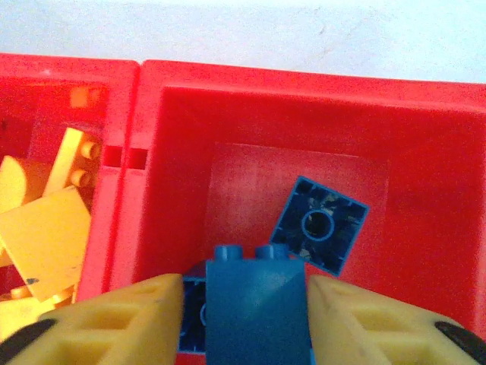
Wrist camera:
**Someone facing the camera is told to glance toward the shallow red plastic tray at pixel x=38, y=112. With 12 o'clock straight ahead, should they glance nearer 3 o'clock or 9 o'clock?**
3 o'clock

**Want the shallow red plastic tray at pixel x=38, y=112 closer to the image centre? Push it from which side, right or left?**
left

